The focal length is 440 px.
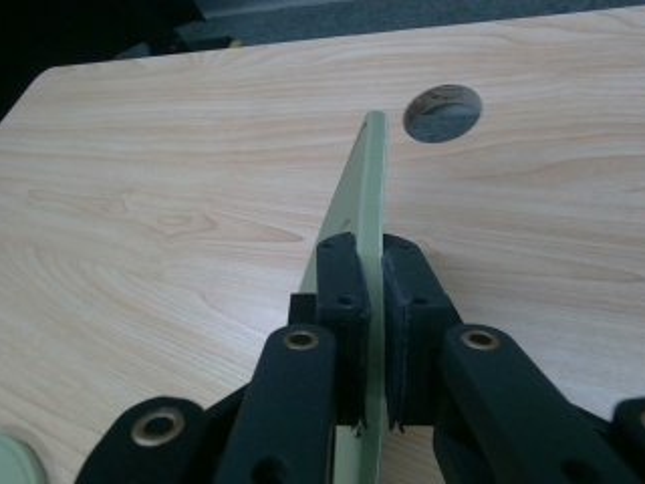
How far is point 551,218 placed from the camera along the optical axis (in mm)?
219

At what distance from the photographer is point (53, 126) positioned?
0.480 metres

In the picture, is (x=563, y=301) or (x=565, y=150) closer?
(x=563, y=301)

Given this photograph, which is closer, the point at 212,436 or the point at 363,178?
the point at 212,436

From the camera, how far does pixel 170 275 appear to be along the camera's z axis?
0.302 metres

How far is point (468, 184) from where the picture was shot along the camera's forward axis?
0.810 feet

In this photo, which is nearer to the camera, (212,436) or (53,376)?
(212,436)

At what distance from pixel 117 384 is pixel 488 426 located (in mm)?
273

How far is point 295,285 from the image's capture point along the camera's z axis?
25.8 cm

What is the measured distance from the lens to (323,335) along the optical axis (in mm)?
74

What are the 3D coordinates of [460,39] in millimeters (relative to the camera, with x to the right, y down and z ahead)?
(97, -142, 305)

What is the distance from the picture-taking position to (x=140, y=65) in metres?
0.471

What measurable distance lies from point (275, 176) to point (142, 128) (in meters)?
0.178

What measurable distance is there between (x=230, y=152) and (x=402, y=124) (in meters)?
0.135

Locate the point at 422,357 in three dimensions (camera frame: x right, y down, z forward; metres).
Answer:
(0.018, 0.021, 0.079)

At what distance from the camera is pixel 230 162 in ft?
1.101

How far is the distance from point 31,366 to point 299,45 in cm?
32.6

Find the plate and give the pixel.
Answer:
(357, 202)
